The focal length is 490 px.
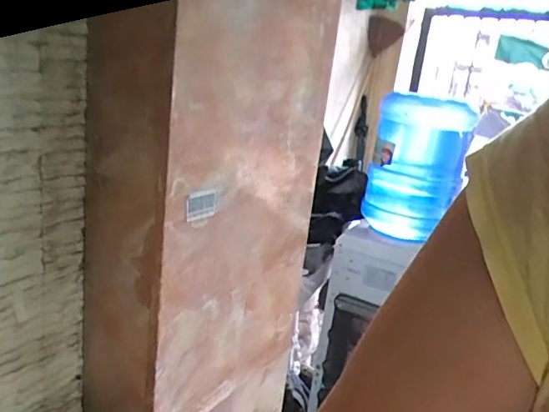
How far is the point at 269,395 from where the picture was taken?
3.400 feet

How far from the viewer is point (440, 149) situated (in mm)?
1193

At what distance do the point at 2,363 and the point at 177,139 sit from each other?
384mm

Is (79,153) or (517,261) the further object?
(79,153)

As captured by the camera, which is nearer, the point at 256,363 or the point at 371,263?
the point at 256,363

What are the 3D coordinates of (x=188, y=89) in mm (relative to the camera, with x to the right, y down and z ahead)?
(-102, -139, 583)

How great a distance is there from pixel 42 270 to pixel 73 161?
0.518ft

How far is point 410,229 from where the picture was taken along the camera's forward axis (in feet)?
4.157

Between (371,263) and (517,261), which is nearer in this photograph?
(517,261)

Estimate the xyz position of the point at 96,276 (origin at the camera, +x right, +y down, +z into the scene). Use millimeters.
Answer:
(-266, 105, 725)

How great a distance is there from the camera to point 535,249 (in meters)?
0.185

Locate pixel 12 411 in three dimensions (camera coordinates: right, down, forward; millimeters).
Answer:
(-371, 291, 689)

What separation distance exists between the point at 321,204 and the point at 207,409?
772 millimetres

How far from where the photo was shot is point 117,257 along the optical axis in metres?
0.676

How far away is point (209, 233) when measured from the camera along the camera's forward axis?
70.3cm

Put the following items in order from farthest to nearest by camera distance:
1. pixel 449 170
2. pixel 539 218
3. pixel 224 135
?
1. pixel 449 170
2. pixel 224 135
3. pixel 539 218

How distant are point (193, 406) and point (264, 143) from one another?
439 millimetres

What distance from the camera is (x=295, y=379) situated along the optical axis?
66.55 inches

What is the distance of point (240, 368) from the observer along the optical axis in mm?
880

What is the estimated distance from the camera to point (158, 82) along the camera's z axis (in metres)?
0.645

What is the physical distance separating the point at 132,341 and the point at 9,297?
0.171 m

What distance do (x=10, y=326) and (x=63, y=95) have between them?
0.318 meters

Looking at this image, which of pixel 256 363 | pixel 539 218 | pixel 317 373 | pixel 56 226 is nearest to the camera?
pixel 539 218
